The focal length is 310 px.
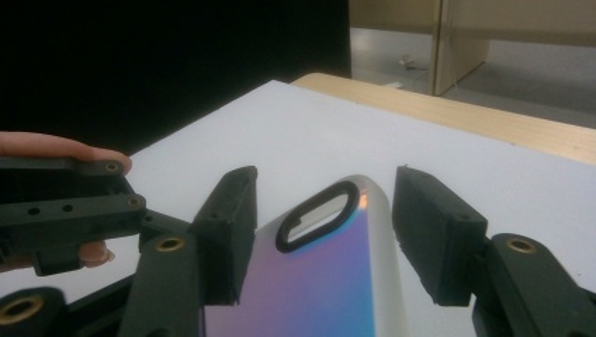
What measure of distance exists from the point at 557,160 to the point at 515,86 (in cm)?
169.8

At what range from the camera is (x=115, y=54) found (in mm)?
765

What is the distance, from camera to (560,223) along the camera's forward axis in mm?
232

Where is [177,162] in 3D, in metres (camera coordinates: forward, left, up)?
(0.400, 0.158, 0.009)

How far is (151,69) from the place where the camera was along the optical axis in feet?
2.779

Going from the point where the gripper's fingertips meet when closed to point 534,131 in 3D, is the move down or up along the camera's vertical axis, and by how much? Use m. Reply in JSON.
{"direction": "up", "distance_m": 0.050}

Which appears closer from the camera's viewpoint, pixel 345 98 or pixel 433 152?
pixel 433 152

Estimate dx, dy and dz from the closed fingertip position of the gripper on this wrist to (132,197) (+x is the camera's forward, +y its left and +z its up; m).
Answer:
(0.023, 0.083, -0.006)

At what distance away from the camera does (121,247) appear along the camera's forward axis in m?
0.297

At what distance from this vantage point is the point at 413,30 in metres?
1.597

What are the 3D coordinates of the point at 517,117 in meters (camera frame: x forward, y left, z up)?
(0.373, -0.271, 0.064)

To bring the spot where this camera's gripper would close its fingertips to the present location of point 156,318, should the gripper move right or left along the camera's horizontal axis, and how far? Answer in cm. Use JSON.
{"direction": "left", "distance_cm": 3.2}

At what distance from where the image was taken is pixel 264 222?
11.41 inches

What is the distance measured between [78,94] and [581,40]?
1.694m

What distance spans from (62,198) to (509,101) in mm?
1864

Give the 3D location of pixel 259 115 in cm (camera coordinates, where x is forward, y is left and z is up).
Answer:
(46.0, 5.8, 8.0)

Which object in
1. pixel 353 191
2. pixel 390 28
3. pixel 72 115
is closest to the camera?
pixel 353 191

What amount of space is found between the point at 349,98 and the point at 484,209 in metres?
0.287

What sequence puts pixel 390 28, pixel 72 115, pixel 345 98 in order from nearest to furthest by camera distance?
1. pixel 345 98
2. pixel 72 115
3. pixel 390 28

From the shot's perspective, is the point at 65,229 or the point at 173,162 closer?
the point at 65,229

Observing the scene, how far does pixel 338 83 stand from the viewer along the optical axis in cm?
54.3

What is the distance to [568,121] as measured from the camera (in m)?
1.341

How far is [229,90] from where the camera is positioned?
3.606 feet

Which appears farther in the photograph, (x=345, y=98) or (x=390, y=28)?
(x=390, y=28)

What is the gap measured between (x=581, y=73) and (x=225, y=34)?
1852 mm

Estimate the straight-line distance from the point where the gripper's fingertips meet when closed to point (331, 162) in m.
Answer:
0.234

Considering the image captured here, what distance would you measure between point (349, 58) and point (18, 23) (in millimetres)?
1147
